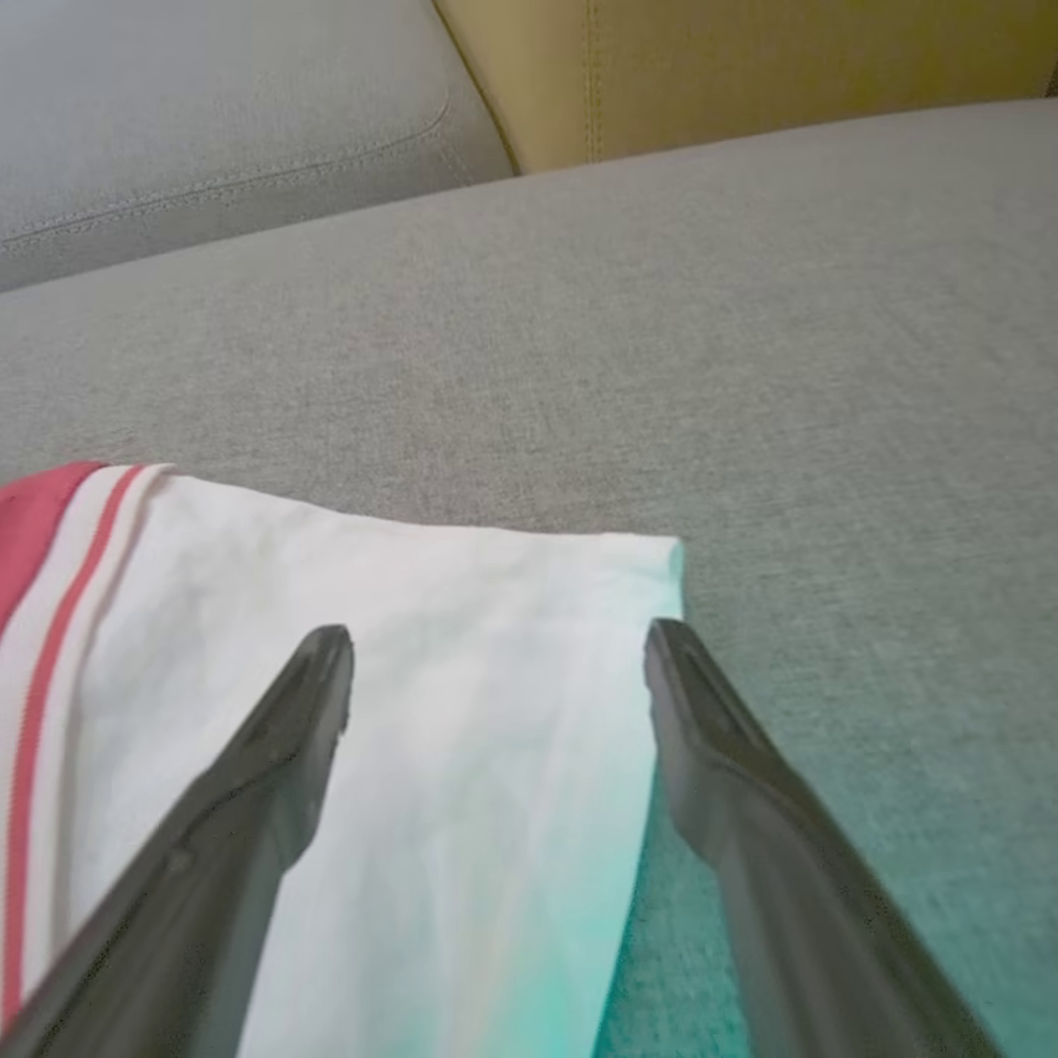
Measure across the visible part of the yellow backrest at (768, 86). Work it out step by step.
Physical size ≈ 34.9 cm
Edges: (478, 86), (1048, 86)
Apparent size = 1048 − 478 = 570 px
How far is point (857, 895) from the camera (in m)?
0.07
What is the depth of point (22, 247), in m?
0.42
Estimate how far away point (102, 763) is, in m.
0.12
